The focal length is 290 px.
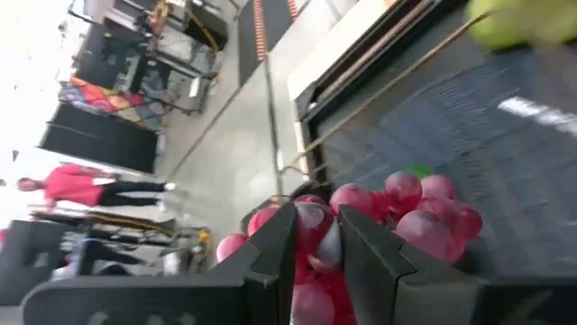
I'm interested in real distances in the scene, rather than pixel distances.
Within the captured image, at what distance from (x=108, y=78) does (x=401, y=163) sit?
392.8 centimetres

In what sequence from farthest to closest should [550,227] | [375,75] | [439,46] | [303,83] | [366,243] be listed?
[303,83] > [375,75] > [439,46] > [550,227] > [366,243]

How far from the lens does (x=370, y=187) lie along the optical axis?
1.327 feet

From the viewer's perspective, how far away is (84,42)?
10.477ft

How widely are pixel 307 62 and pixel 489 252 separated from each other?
46.7cm

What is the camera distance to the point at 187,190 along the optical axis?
351.0cm

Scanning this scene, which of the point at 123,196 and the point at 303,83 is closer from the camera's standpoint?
the point at 303,83

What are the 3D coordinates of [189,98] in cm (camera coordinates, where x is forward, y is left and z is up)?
(385.6, 134.1, 87.7)

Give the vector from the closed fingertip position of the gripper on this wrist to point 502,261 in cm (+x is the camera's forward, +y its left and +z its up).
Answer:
(15.5, -18.3, -6.9)

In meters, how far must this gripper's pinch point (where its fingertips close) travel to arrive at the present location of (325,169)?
0.381

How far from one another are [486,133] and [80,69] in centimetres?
404.9

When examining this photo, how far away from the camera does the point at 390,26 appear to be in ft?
1.456

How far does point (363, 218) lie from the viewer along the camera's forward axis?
0.298ft

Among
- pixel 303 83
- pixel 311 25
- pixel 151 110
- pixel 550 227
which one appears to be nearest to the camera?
pixel 550 227

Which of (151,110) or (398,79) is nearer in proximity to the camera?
(398,79)

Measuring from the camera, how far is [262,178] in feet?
7.395

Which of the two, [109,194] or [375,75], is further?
[109,194]

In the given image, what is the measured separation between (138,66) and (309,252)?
3987 mm

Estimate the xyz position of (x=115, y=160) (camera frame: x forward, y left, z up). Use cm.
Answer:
(406.9, 245.9, 7.0)

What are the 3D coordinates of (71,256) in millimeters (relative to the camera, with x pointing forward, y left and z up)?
(2529, 1922, -802)

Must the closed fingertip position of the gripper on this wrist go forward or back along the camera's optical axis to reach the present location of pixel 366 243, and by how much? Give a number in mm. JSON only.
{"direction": "back", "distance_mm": 34}

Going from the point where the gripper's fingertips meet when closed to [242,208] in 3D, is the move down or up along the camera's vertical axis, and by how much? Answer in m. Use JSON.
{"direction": "down", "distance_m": 0.339}

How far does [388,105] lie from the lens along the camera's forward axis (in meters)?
0.417

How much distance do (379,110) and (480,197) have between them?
18.6 cm

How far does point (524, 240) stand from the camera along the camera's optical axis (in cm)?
25.6

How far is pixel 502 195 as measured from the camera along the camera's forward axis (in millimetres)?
278

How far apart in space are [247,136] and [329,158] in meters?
2.207
